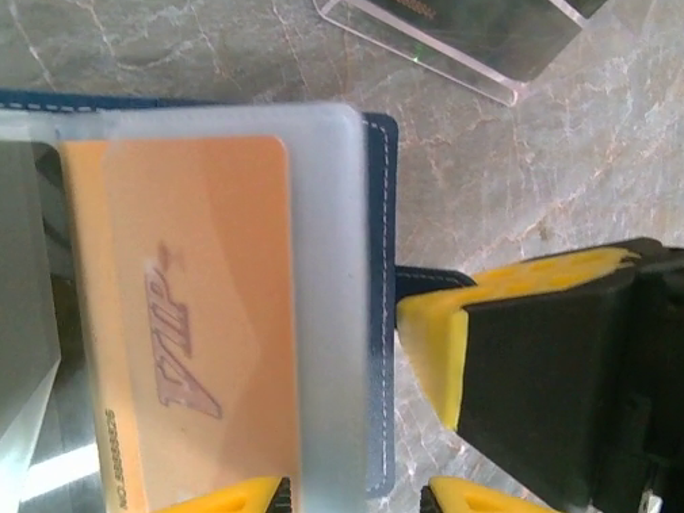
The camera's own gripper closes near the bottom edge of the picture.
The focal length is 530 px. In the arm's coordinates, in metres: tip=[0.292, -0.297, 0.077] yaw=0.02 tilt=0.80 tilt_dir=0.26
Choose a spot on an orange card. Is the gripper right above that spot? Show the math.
Orange card: pixel (193, 343)
Where the gripper would land: (340, 491)
Offset right in the picture ≈ -0.011 m
Offset up in the picture ≈ 0.024 m
Picture right, in the arm's axes = (cos(yaw), sin(yaw)) = (cos(0.02), sin(0.02)) = (1.000, 0.020)
Picture up, in the arm's axes = (-sin(yaw), cos(yaw)) = (-0.020, 1.000)
Move = offset right × picture right + offset up × picture up = -0.011 × (1.000, 0.020) + 0.024 × (-0.020, 1.000) = (-0.011, 0.024) m
Goal = tip + move = (0.292, -0.297) + (-0.011, 0.024) = (0.281, -0.273) m
Length of the move = √((-0.011)² + 0.024²) = 0.026 m
Lined up (within 0.02 m)? 0.026 ≥ 0.02, so no
